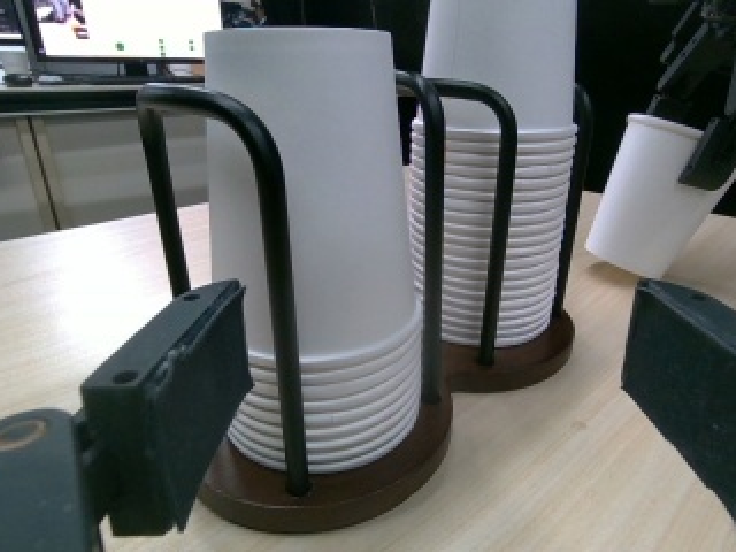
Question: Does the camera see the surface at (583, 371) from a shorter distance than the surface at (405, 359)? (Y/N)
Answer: N.

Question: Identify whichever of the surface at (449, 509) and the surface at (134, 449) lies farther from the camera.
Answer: The surface at (449, 509).

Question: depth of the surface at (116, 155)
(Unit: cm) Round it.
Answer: 154 centimetres.

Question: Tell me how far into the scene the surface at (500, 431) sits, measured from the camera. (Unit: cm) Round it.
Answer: 20 centimetres.

